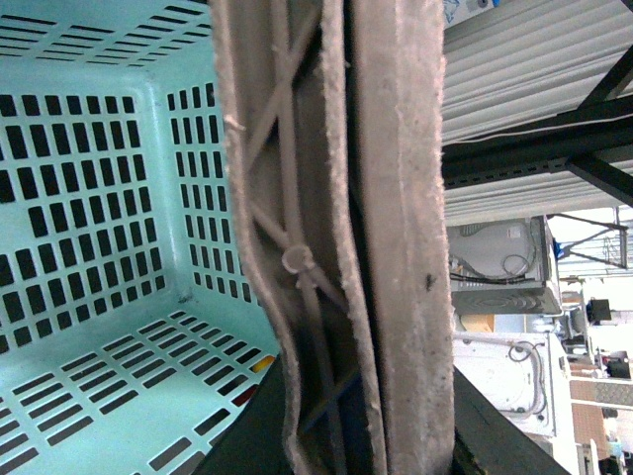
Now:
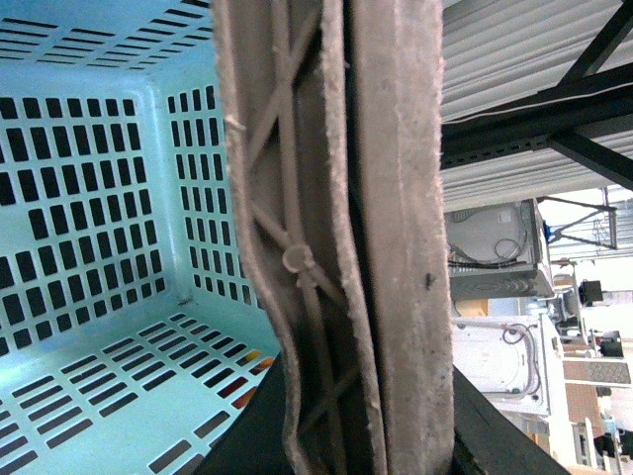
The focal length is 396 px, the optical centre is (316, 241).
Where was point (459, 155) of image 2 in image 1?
[474, 175]
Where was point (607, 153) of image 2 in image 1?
[628, 180]
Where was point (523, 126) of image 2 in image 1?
[541, 148]
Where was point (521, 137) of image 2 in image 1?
[539, 158]
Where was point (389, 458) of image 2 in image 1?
on the gripper
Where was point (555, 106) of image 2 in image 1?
[575, 129]
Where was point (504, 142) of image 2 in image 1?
[521, 163]
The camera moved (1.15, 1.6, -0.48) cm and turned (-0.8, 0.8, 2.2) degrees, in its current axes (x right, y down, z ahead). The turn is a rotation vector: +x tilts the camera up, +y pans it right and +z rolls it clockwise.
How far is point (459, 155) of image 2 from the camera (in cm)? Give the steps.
Match in image 1: (474, 175)
Lens distortion: small
Without the rotation = (474, 175) rotated by (0.8, -0.8, -2.2) degrees = (465, 164)
Parallax in y = 164 - 155 = 9 px, too small to triangulate
Estimated depth ≈ 76.8 cm
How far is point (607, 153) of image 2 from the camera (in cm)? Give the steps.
Match in image 1: (628, 180)
Lens distortion: small
Without the rotation = (628, 180) rotated by (0.8, -0.8, -2.2) degrees = (617, 163)
Parallax in x = 617 - 607 = 10 px
Pixels from centre = 617 - 316 = 301 px
Depth = (focal length × move right - pixels from centre × move ahead) / parallax = (396 × 1.15 - 301 × (-0.48)) / 10 = (455.4 - (-144.48)) / 10 = 599.88 / 10 = 60.0 cm
